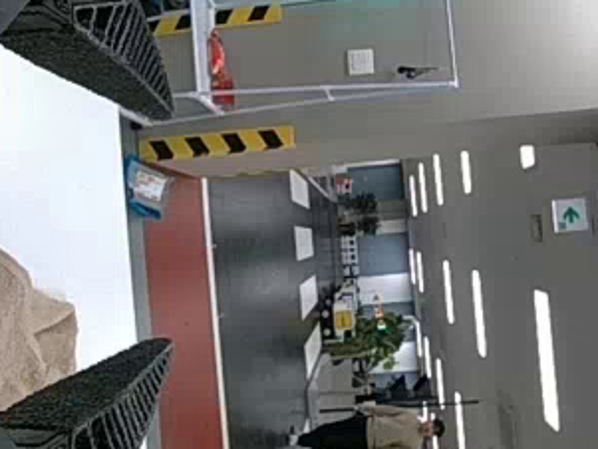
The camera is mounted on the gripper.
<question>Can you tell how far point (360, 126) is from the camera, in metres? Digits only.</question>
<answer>2.085</answer>
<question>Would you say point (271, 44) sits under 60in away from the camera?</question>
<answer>no</answer>
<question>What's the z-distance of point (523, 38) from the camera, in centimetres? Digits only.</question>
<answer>195.5</answer>
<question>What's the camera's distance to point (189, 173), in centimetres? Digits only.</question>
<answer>280.3</answer>
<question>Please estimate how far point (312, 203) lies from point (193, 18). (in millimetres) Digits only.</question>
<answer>7245</answer>
